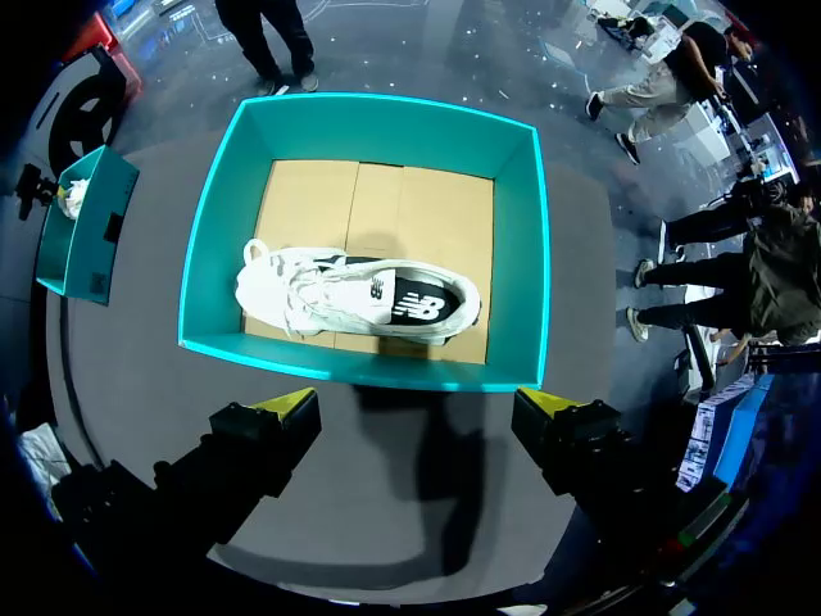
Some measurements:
Q: What's the grasp width for the white shoe?
[A] 0.075 metres
[B] 0.049 metres
A: A
Q: Camera-to-white shoe range?
[A] 0.127 metres
[B] 0.258 metres
A: B
